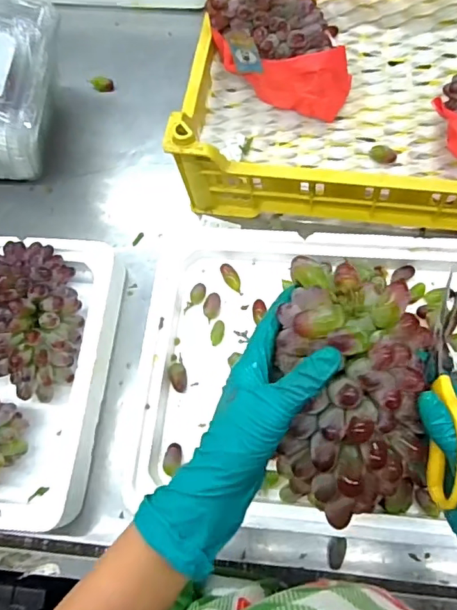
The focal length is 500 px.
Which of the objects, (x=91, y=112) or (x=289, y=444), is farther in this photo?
(x=91, y=112)

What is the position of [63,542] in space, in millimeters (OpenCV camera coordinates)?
(-168, 242, 542)

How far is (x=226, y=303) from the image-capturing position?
0.580 m

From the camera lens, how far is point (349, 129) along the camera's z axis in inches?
23.80

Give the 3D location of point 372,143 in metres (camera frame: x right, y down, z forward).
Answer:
(0.178, -0.199, 0.591)

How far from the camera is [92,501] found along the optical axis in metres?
0.556

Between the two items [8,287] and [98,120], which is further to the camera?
[98,120]

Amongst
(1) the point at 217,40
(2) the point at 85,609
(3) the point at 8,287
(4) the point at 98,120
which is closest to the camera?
(2) the point at 85,609

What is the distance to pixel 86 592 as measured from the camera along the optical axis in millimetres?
312

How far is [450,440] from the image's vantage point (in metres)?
0.305

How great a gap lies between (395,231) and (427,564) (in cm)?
36.0

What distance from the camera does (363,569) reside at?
496mm

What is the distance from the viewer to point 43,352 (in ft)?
1.727

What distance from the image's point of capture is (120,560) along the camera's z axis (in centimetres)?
31.3

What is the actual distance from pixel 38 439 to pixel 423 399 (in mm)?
433

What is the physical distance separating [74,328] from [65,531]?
0.209 m

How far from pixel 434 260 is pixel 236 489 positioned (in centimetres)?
36.1

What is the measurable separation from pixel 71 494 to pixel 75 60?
61.2 cm

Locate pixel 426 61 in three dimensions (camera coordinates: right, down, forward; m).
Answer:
(0.263, -0.323, 0.628)

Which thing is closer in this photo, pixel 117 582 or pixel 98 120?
pixel 117 582

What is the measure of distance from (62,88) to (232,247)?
38.2 cm

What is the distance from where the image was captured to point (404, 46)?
0.636 meters

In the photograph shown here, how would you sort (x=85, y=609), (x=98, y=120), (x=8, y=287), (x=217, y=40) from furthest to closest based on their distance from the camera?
(x=98, y=120), (x=217, y=40), (x=8, y=287), (x=85, y=609)
